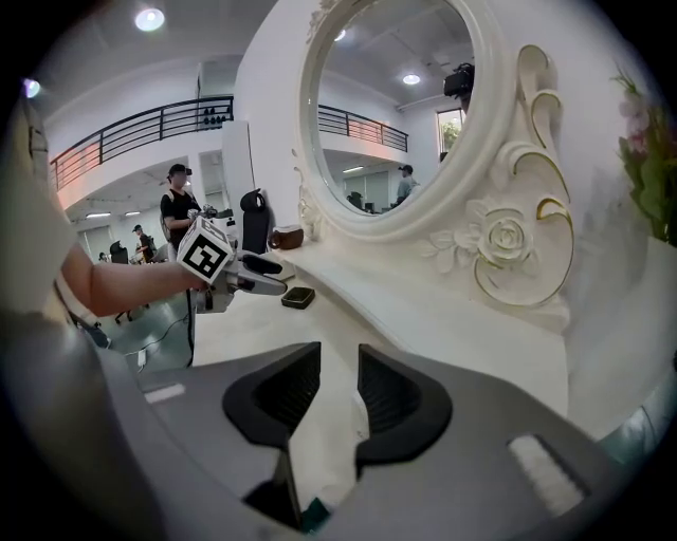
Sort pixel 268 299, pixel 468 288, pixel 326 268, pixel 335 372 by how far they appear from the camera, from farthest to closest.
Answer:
pixel 268 299, pixel 326 268, pixel 335 372, pixel 468 288

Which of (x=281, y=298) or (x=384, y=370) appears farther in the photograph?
(x=281, y=298)

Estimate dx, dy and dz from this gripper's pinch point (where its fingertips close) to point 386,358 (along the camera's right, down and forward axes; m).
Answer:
(0.033, 0.000, -0.025)

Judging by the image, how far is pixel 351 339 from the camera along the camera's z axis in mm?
269

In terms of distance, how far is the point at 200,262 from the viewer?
19.0cm

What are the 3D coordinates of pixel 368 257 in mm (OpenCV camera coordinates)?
(59, -19, 345)

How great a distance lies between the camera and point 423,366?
7.0cm

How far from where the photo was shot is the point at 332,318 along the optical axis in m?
0.324

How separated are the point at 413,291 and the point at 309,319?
215mm

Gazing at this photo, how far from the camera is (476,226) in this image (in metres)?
0.159

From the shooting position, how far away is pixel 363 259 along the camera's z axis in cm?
35.6

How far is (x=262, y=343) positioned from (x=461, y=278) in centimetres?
35.3

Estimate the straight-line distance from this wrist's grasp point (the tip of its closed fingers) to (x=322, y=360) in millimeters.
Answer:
163

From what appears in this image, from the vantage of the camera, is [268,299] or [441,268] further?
[268,299]

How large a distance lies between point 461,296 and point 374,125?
4.556 meters

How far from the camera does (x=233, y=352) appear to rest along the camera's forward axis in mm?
247

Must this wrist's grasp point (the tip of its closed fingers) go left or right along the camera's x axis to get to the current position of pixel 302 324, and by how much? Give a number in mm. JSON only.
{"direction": "left", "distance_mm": 75}

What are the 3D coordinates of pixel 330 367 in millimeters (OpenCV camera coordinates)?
(-17, 157, 222)

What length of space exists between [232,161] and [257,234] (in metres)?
0.855

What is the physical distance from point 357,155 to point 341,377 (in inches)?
167.10

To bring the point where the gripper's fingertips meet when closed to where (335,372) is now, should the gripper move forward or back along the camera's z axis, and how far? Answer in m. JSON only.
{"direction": "forward", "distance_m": 0.107}

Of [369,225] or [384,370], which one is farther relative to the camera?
[369,225]

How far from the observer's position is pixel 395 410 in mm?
65

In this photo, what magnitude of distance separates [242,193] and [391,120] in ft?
12.399

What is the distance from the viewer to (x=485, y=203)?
0.143 m

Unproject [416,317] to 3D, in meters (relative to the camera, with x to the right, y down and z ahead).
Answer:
(0.093, 0.065, 0.183)

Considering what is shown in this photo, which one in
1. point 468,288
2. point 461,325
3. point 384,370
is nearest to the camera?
point 384,370
